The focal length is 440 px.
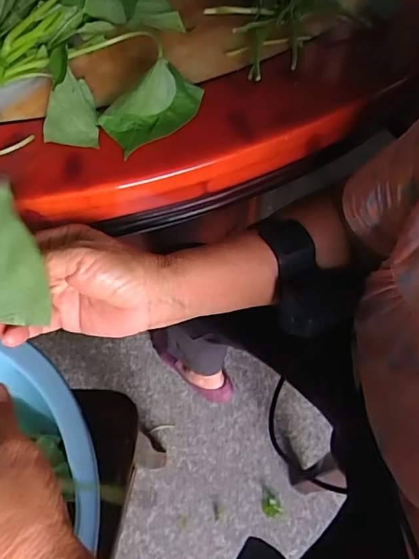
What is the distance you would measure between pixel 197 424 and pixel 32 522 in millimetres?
786

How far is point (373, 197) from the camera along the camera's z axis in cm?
32.3

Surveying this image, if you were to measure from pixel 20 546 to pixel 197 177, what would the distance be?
24.2 centimetres

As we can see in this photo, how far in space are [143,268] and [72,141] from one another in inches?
4.88

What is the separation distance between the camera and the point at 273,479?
918 millimetres

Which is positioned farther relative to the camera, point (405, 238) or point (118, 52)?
point (118, 52)

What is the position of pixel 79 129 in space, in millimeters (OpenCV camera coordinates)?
(-103, -119, 333)

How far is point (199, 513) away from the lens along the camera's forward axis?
89.8cm

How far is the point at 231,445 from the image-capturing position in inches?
37.98

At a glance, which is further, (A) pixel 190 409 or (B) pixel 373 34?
(A) pixel 190 409

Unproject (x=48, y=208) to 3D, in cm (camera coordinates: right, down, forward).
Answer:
(-11.7, -5.2, 31.1)

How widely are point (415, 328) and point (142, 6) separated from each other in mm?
342

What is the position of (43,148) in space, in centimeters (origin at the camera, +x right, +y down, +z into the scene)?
(-13.0, -10.2, 32.9)

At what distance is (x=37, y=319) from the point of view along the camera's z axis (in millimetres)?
277

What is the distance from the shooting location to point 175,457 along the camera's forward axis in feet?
3.146

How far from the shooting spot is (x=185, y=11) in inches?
16.67

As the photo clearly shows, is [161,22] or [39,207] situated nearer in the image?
[39,207]

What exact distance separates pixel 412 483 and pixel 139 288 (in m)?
0.232

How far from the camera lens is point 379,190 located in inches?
12.51

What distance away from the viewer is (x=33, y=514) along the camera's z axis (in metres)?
0.229

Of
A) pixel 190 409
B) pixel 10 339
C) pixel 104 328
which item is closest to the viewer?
pixel 10 339

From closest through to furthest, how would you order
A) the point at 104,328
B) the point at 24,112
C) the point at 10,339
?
the point at 10,339, the point at 104,328, the point at 24,112

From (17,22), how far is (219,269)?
252 millimetres
